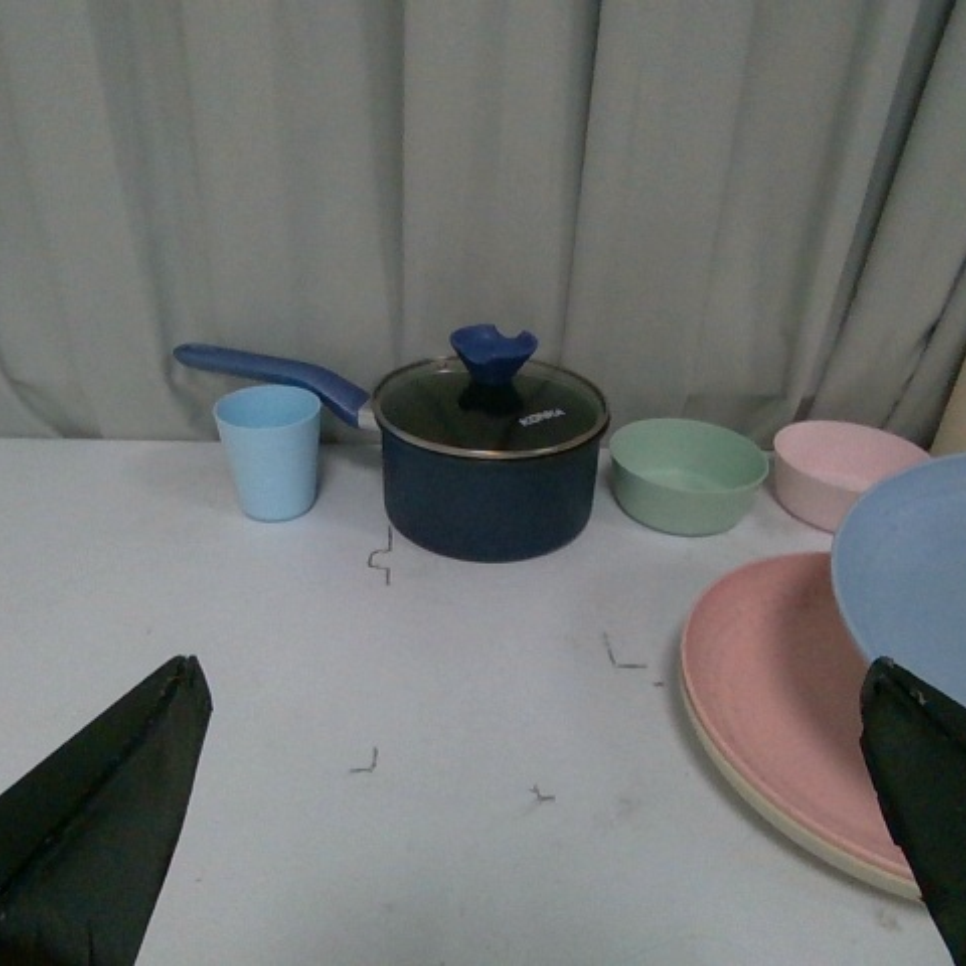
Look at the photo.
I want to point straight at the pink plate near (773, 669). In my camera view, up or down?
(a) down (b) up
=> a
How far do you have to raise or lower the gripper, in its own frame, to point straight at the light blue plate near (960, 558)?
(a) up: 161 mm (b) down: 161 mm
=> b
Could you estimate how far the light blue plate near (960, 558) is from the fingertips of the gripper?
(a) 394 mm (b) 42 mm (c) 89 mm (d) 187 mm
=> a
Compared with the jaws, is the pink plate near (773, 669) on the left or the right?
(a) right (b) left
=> a
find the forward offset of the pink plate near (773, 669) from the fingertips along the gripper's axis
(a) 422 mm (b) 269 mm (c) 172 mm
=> b
